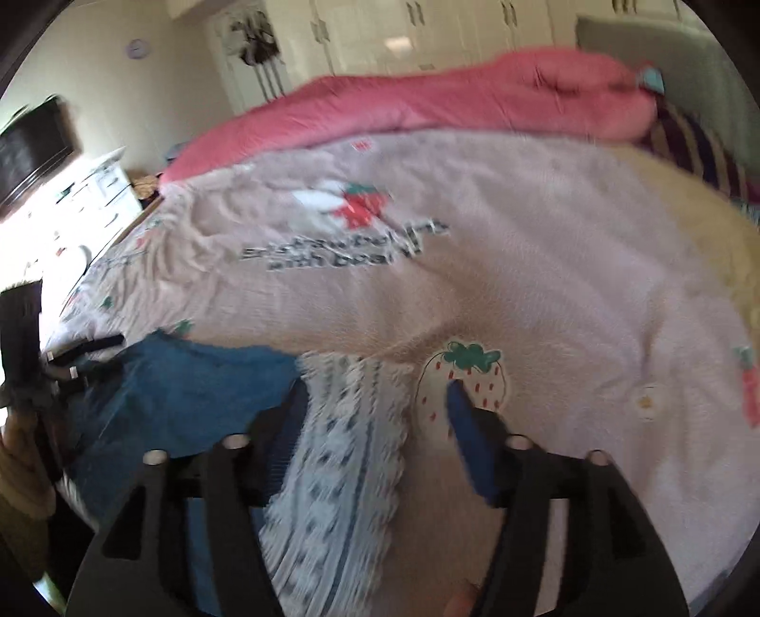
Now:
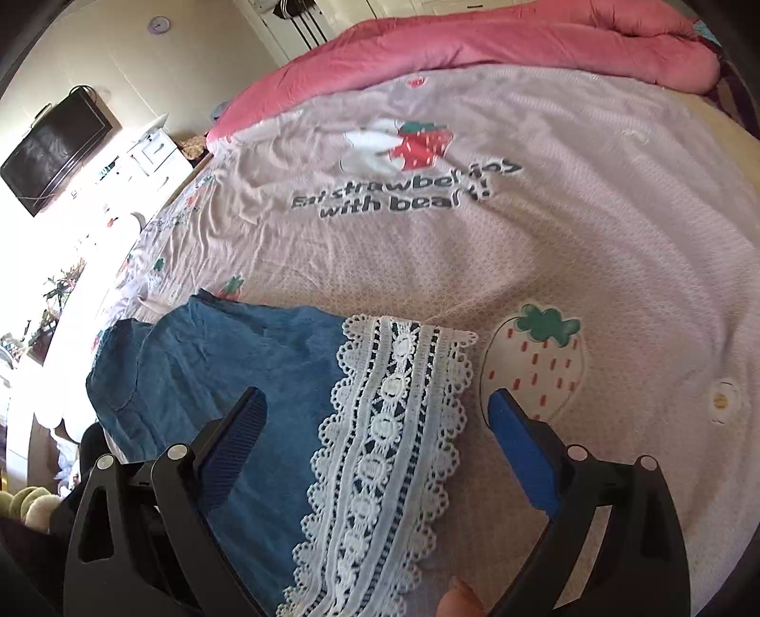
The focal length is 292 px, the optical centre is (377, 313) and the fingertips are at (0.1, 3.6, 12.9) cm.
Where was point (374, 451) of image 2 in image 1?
[327, 463]
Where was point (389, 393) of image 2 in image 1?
[341, 414]
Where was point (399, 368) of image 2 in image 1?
[349, 393]
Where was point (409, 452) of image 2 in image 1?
[360, 462]
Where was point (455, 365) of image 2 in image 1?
[395, 390]
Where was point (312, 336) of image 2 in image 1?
[267, 371]
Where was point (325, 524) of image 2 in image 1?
[283, 533]
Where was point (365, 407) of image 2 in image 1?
[318, 428]
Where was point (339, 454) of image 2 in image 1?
[295, 470]
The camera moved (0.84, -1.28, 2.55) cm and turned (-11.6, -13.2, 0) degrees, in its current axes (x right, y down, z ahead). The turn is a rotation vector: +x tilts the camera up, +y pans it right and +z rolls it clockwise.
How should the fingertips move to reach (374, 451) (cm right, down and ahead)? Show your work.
In image 1: (327, 463)
Lens distortion: too large to triangulate
Depth by eye ~ 11.7 cm
Right of the camera ~ -0.1 cm
Down from the camera ~ 6.0 cm
From the fingertips = (right, down, depth) - fingertips = (-0.1, 6.0, 11.7) - (0.1, 3.6, 12.9) = (-0.2, 2.4, -1.2) cm
Would the fingertips close on that exact spot? no
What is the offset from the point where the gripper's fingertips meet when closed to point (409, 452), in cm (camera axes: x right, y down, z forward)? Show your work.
In image 1: (360, 462)
Lens distortion: small
With the camera's turn undone = (360, 462) rotated by (11.6, 13.2, 0) degrees = (427, 395)
Disparity in y = 395 - 452 = -57 px
Pixels from centre = 395 - 313 = 82 px
Depth = (focal length * move down - pixels from centre * move ahead) / disparity = (292 * (-1.28) - 82 * 2.55) / (-57) = (-373.76 - 209.1) / (-57) = -582.86 / (-57) = 10.2 cm
Right of the camera ~ 1.2 cm
Down from the camera ~ 5.3 cm
From the fingertips = (right, down, depth) - fingertips = (1.2, 5.3, 10.2) - (0.1, 3.6, 12.9) = (1.1, 1.7, -2.7) cm
Would the fingertips close on that exact spot? maybe
